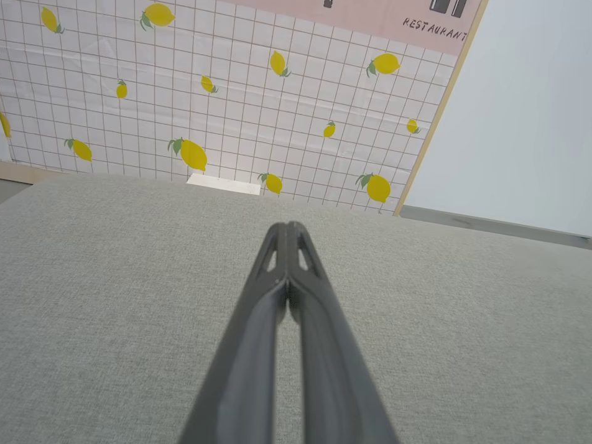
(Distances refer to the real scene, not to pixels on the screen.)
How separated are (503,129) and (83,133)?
4.554ft

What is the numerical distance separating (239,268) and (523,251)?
1.431 feet

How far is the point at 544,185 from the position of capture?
121.5 cm

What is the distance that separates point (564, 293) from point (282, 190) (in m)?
0.73

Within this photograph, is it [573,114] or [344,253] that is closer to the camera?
[344,253]

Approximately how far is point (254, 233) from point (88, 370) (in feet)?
0.66

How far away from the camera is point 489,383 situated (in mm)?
245

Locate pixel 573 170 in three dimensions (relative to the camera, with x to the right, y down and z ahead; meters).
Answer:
(1.066, -0.197, 1.186)

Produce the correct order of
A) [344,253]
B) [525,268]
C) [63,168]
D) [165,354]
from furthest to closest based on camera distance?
[63,168], [525,268], [344,253], [165,354]

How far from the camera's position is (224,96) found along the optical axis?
0.82m

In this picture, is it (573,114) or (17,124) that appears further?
(573,114)

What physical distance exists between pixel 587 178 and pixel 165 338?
1.61m

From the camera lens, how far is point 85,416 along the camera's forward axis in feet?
0.55

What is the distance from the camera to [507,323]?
1.010ft

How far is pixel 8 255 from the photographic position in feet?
0.83

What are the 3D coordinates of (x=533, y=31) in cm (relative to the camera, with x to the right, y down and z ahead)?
(72.4, -58.1, 91.2)

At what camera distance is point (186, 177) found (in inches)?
36.71

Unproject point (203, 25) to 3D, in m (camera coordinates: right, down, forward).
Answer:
(-0.233, -0.496, 0.721)

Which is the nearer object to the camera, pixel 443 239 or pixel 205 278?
pixel 205 278

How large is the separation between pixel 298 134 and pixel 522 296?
2.235ft

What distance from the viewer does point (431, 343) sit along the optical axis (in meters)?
0.27

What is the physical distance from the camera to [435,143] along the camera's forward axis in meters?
1.09

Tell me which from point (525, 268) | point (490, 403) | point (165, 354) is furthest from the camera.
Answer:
point (525, 268)
